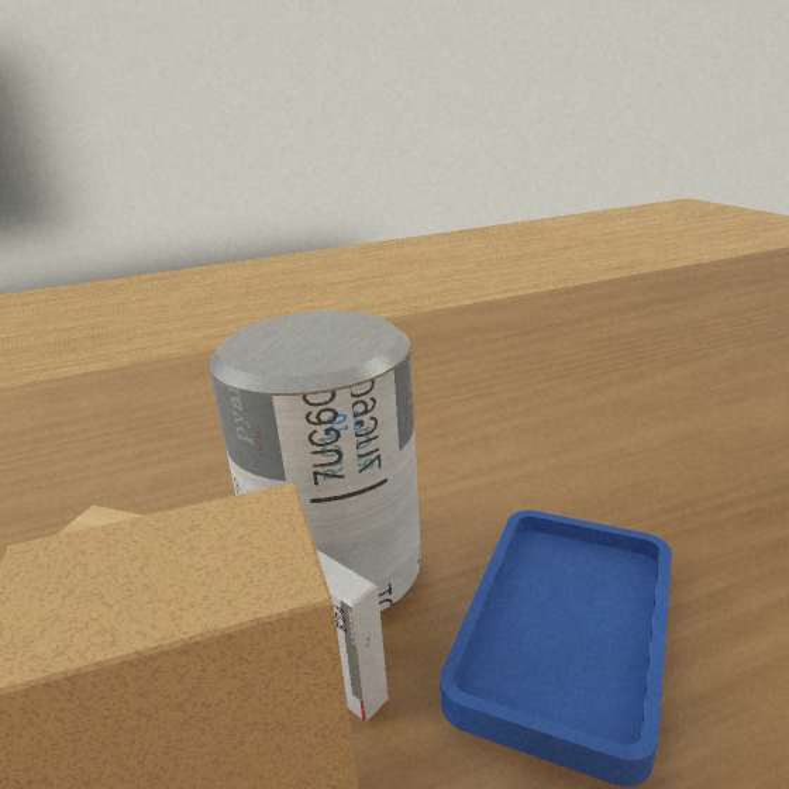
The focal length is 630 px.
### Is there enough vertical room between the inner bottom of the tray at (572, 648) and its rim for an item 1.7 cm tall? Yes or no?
no

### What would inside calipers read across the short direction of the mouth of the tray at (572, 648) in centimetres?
6.0 cm

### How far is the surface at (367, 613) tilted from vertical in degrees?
0°

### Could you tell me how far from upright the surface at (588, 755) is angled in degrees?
1°

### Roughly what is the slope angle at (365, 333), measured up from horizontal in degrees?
0°

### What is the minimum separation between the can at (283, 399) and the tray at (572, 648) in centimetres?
2.8 cm

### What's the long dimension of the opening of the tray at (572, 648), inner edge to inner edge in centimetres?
9.9 cm

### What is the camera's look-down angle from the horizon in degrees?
26°

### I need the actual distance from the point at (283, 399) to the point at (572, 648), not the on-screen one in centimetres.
13.8 cm

